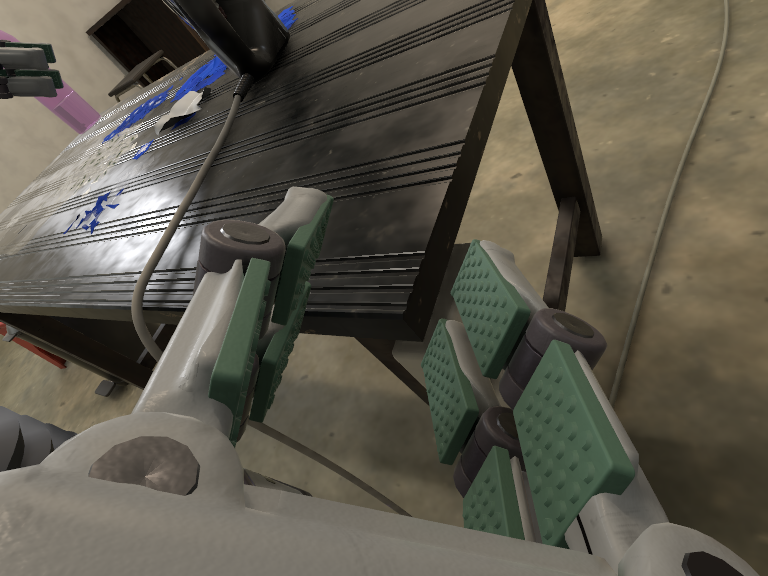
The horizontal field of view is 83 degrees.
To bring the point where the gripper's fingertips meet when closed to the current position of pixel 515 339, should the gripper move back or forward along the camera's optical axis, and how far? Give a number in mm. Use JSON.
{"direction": "back", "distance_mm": 29}

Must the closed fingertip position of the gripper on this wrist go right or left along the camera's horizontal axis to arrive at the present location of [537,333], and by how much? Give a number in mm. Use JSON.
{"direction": "right", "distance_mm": 33}

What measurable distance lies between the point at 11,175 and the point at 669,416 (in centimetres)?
352.4

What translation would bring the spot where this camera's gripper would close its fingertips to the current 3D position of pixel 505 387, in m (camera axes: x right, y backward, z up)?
(0.029, 0.029, -0.015)

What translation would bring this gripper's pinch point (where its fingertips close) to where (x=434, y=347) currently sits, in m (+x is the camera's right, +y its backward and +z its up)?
(0.018, -0.019, -0.013)

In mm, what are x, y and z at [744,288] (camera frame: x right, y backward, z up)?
(571, -689, -1)

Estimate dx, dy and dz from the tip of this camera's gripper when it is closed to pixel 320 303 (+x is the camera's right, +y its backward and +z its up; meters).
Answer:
(-0.032, -0.096, -0.001)

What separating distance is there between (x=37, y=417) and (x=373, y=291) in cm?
202.5

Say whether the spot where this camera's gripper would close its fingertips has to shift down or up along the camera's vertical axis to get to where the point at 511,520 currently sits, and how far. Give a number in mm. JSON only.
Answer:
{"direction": "down", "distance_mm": 37}

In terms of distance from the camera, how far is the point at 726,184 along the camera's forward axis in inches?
31.73

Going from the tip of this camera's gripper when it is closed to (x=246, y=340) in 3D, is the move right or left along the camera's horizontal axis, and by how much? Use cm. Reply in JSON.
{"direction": "left", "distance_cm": 1.7}

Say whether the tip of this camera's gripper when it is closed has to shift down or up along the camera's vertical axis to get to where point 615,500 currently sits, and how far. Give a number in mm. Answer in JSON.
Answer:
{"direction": "down", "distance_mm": 21}

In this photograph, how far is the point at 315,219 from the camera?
108 mm

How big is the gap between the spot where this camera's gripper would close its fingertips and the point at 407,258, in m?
0.087

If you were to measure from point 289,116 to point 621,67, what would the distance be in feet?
3.629

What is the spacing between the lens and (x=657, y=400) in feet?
2.163

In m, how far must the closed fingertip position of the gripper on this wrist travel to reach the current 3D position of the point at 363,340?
0.188

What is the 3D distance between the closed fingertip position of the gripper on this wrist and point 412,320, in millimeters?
70

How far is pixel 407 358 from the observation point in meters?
0.262

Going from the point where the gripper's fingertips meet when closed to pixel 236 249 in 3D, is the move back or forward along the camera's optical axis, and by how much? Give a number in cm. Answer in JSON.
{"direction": "back", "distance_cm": 5.1}
